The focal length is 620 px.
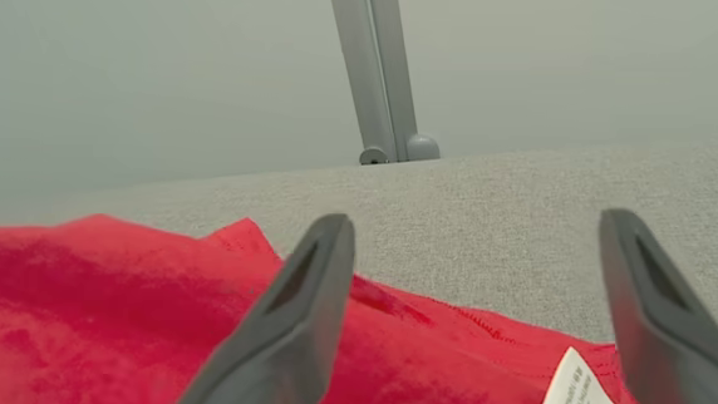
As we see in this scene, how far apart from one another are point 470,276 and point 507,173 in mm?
118

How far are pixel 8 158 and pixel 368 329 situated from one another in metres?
0.802

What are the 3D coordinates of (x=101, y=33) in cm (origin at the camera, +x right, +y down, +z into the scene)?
(-28.9, -19.2, 74.5)

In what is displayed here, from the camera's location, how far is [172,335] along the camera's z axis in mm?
220

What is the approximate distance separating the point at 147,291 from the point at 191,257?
0.017 m

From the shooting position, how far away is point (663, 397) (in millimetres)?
75

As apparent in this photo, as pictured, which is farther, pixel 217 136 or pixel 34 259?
pixel 217 136

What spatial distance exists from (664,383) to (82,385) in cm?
18.2

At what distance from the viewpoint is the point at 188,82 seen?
75.9 centimetres

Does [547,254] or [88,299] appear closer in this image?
[88,299]

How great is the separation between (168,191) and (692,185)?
0.360 m

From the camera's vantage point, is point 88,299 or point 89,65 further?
point 89,65

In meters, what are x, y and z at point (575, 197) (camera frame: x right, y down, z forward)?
(0.130, -0.002, 0.360)

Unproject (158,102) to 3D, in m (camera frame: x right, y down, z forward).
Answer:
(-0.235, -0.119, 0.778)

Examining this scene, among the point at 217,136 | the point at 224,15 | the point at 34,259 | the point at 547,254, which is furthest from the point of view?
the point at 217,136

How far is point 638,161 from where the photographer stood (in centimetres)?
38.8

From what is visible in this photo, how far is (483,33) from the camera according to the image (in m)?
0.677

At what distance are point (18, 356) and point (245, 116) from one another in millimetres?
581

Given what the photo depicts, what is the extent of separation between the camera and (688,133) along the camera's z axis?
2.262 feet

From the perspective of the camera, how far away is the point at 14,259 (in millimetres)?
219

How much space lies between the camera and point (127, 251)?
0.217m

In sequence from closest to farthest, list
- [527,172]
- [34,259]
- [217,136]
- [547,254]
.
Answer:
[34,259]
[547,254]
[527,172]
[217,136]

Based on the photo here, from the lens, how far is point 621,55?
0.659 metres
